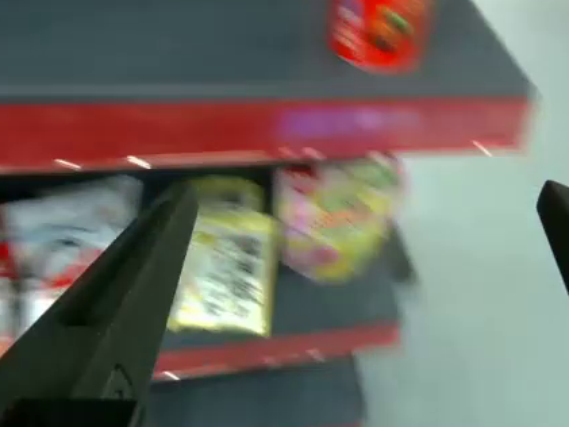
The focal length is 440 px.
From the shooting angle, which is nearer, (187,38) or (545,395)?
(187,38)

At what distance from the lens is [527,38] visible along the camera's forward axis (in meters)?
2.013

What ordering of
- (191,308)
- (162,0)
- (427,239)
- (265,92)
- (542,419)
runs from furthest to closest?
(427,239), (542,419), (191,308), (162,0), (265,92)

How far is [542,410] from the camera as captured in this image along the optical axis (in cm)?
108.0

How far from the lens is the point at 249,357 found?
640 millimetres

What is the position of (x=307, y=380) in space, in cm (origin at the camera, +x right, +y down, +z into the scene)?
(5.6, 37.9, 100.1)

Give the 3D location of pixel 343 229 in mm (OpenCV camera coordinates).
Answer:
(85, 22, 608)

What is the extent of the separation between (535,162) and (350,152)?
1.566 m

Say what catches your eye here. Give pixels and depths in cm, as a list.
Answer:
- red can [381,18]: 28.9 cm

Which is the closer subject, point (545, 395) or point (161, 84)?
point (161, 84)

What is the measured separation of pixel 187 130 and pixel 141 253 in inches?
8.31

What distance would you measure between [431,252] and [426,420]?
0.492 metres

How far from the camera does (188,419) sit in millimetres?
947

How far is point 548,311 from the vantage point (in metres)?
1.241

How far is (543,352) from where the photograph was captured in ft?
3.833

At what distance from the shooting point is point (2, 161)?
298 mm

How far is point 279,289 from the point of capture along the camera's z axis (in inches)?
26.88

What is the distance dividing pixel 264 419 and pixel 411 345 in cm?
44.4
